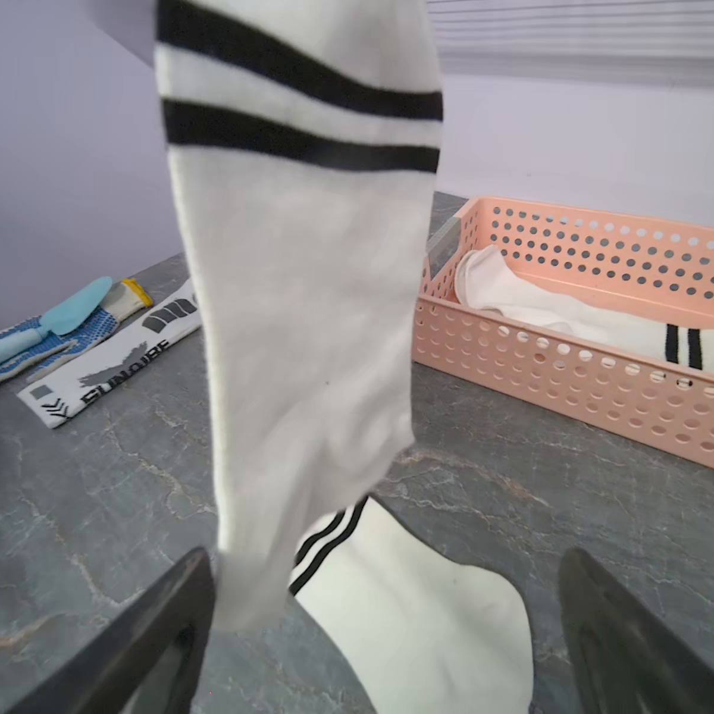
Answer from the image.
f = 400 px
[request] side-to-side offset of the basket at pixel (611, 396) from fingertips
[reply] Right by 6.6 inches.
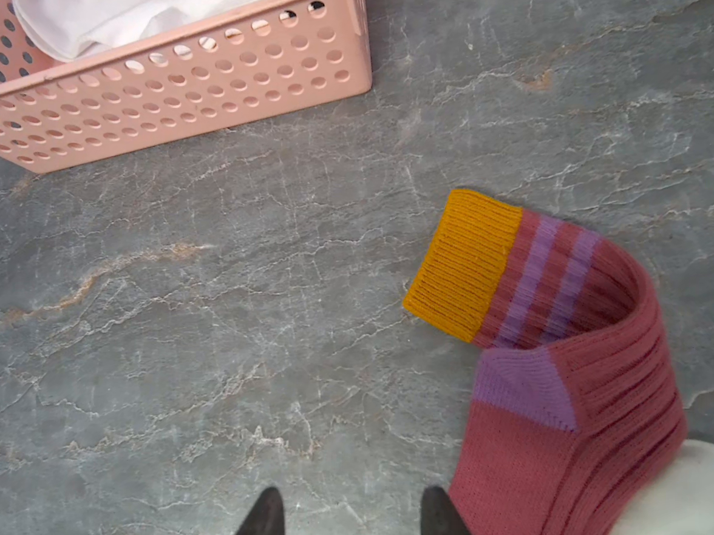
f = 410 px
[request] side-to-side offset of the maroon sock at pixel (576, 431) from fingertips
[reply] Right by 3.9 inches.
